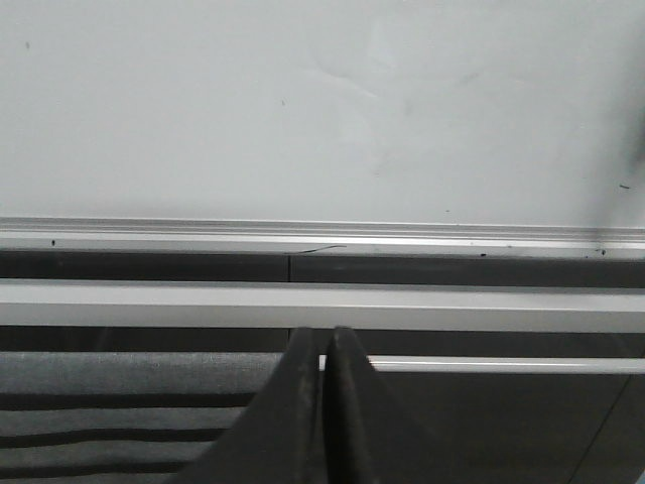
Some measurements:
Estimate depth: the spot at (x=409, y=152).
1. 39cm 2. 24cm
2. 24cm
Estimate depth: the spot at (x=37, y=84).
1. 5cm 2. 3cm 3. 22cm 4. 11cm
3. 22cm
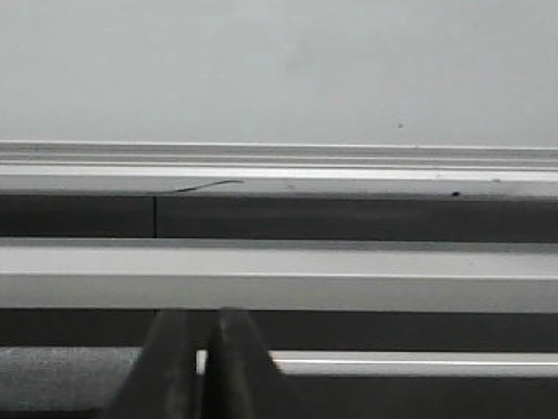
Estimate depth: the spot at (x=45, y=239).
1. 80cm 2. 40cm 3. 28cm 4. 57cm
3. 28cm
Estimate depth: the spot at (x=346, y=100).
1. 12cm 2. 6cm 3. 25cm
3. 25cm
